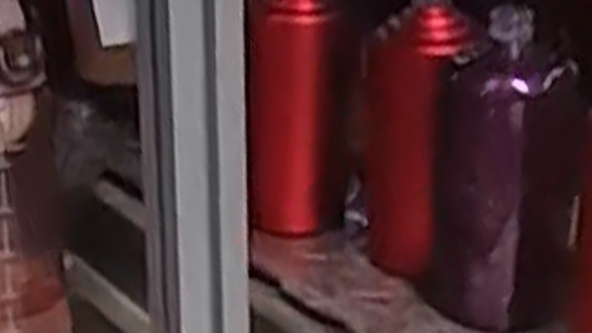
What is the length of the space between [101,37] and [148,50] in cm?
2.7

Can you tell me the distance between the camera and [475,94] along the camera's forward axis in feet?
2.594

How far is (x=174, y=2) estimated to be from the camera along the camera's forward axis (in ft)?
2.049

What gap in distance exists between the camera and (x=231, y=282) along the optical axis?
27.07 inches

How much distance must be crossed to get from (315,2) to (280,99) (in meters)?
0.073

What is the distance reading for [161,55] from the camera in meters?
0.644

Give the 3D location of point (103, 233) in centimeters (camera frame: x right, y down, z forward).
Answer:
(-15.3, 5.3, 103.4)

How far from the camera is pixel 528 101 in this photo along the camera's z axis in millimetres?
783

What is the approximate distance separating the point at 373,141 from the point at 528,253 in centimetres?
18.1

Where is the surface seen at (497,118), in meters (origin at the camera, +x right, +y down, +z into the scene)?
(0.118, -0.028, 0.768)

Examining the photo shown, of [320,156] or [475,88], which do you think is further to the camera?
[320,156]

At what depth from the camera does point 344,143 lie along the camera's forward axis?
0.989 metres

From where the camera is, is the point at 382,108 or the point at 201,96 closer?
the point at 201,96

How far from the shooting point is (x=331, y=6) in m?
0.947

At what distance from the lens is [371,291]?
2.796 ft

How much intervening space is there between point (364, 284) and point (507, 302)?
0.097 metres

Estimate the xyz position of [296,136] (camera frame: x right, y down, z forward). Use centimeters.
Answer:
(0.1, -2.2, 94.6)

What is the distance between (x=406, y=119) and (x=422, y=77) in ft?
0.128

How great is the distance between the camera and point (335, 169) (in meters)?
0.976

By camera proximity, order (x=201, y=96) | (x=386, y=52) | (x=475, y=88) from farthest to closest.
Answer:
(x=386, y=52), (x=475, y=88), (x=201, y=96)

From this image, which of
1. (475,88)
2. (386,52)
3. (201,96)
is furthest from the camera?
(386,52)

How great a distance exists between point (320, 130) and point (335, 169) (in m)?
0.034
